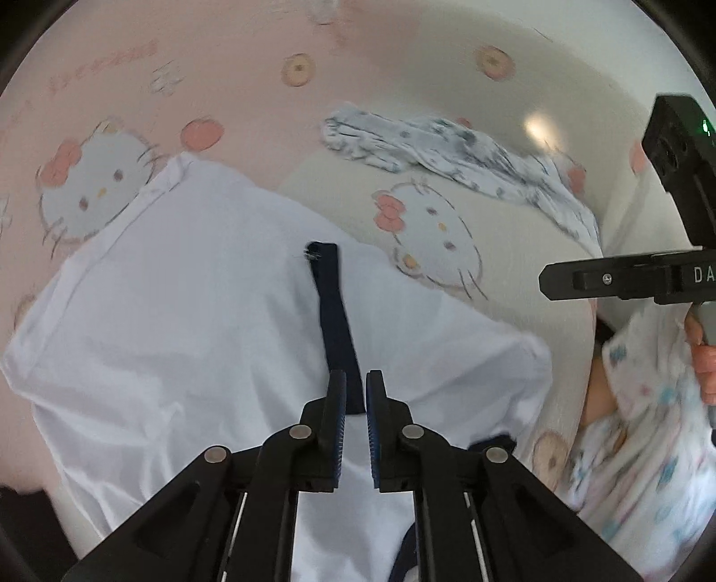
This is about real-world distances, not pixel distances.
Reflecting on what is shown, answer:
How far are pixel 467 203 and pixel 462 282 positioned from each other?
0.355 ft

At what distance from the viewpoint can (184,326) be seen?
194 mm

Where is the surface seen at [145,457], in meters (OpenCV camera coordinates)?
(-0.161, 0.118, 0.137)

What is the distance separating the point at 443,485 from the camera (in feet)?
0.174

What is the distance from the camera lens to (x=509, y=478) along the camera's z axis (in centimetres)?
5.2

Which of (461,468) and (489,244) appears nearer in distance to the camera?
(461,468)

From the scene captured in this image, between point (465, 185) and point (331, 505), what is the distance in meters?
0.344

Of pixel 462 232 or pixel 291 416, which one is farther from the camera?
pixel 462 232

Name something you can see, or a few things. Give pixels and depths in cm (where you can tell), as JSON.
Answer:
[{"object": "bed sheet", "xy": [223, 67]}, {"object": "navy strip", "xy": [333, 313]}, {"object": "white shirt", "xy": [202, 335], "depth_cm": 19.2}]

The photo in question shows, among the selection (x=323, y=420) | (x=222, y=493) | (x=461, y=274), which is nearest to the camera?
(x=222, y=493)

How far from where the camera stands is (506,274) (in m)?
0.250

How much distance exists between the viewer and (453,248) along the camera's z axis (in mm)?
261

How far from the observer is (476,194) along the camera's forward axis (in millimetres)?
288

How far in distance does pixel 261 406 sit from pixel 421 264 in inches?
7.20

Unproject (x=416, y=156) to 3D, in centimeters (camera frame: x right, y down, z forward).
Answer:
(7.2, -17.5, 29.2)

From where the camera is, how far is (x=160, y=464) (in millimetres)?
137

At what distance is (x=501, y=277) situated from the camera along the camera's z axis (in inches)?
9.79

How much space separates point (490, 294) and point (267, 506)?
25.0cm
